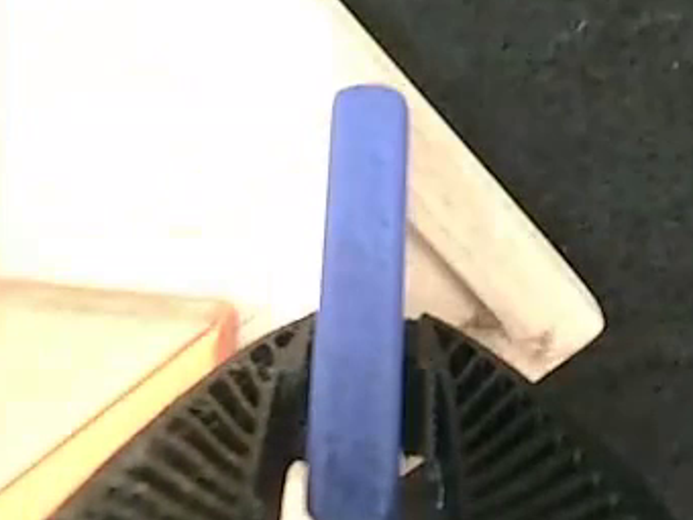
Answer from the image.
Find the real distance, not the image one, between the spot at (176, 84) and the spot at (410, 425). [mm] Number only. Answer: 52
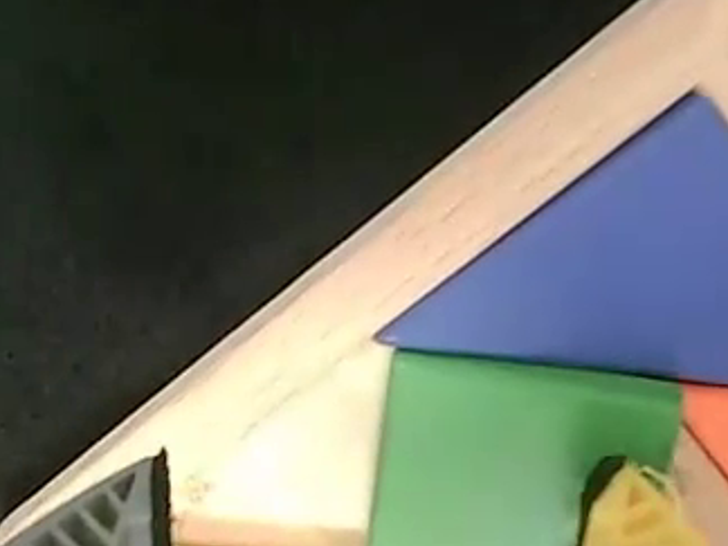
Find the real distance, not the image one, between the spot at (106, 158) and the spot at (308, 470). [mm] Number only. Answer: 49
